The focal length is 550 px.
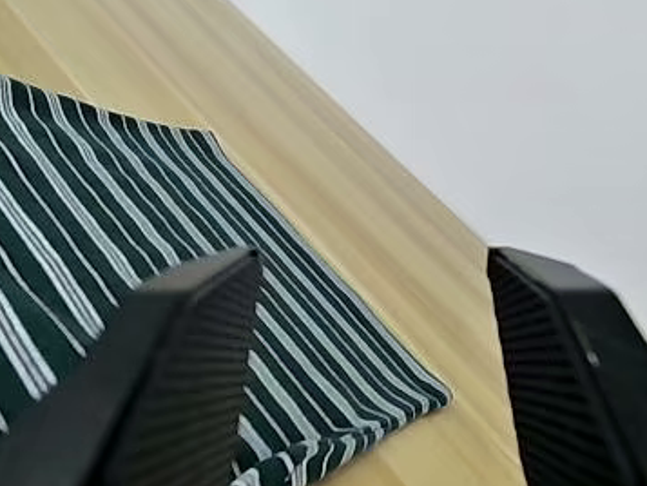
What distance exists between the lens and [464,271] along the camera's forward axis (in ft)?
1.87

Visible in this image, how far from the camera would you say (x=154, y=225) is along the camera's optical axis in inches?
11.18

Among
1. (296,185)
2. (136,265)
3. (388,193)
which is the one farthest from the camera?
(388,193)

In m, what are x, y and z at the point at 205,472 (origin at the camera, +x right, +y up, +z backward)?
(-0.017, -0.032, -0.079)

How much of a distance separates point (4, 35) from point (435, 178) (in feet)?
1.64

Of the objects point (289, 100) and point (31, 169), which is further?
point (289, 100)

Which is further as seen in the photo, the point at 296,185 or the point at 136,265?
the point at 296,185

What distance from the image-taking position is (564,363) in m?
0.07

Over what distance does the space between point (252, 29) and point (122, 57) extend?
347mm

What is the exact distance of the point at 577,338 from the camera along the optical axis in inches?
2.68

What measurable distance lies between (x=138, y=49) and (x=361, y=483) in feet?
1.19

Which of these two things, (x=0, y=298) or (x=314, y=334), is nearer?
(x=0, y=298)

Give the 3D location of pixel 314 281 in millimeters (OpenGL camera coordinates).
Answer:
(-6, -25, -354)

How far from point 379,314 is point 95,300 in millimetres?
209

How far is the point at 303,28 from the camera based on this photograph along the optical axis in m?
0.71

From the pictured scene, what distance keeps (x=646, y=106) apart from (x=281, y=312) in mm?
501

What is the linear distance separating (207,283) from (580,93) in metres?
0.64

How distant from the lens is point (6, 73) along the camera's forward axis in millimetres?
302

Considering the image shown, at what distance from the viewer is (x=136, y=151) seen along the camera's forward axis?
1.058ft

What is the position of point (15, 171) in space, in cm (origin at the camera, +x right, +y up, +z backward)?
(-13.9, 3.2, -24.5)

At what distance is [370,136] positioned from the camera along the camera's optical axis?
70.6cm

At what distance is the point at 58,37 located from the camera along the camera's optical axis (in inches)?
14.44

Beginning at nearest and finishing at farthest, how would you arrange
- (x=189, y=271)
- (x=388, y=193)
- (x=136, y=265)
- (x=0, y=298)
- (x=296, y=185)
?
(x=189, y=271) → (x=0, y=298) → (x=136, y=265) → (x=296, y=185) → (x=388, y=193)
